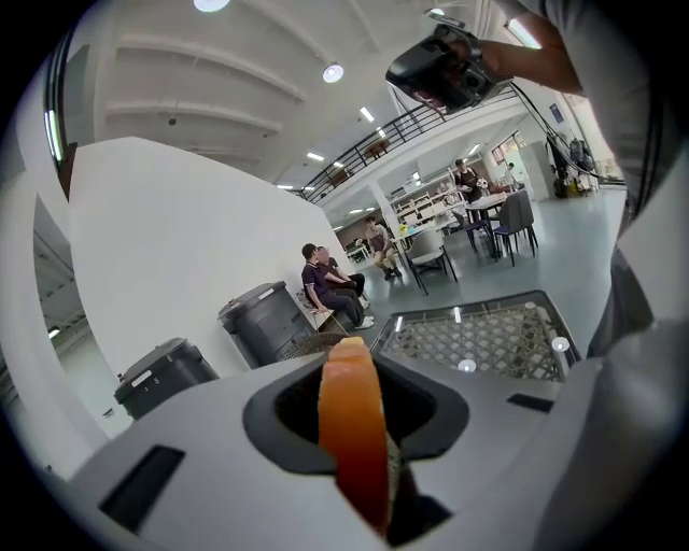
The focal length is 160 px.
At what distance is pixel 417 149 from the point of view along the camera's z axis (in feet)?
11.375

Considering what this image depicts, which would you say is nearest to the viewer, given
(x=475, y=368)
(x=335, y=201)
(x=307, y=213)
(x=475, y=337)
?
(x=475, y=368)

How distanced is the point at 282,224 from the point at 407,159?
146.50 inches

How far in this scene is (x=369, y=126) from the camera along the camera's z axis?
210.41 inches

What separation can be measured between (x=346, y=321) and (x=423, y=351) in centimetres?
220.5

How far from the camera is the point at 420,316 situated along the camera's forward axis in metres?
0.676

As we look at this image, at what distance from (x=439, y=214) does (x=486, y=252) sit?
2283 mm

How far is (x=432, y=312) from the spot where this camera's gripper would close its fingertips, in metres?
0.662

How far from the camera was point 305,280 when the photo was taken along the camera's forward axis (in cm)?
202.9

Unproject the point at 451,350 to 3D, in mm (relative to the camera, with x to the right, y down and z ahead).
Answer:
(337, 238, 445)

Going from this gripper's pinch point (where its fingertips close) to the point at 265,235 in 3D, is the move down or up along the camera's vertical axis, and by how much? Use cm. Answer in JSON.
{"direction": "up", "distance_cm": 64.3}

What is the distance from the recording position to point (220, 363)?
130.3cm

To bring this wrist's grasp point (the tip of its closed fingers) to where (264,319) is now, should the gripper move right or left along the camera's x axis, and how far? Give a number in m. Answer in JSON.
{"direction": "left", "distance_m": 0.644}

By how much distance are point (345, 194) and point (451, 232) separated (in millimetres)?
3440

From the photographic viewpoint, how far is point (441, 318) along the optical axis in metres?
0.596

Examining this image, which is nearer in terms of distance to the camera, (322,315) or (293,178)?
(322,315)

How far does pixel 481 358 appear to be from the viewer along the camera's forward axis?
357 mm

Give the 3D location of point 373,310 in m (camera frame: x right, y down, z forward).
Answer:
(0.430, 0.557, 2.591)

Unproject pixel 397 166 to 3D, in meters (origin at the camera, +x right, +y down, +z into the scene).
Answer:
(1.407, -3.024, 3.883)

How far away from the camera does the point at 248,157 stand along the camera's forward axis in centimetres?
516.4

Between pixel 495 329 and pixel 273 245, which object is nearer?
pixel 495 329

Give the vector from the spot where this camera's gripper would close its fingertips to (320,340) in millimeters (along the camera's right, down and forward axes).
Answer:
(-165, 334, 824)

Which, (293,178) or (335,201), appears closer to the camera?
(335,201)

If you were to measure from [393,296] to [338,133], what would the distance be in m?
6.495

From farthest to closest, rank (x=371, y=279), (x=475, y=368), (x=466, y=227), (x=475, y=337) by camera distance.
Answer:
1. (x=371, y=279)
2. (x=466, y=227)
3. (x=475, y=337)
4. (x=475, y=368)

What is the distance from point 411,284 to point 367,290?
1.077m

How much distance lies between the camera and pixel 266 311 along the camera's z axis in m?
1.199
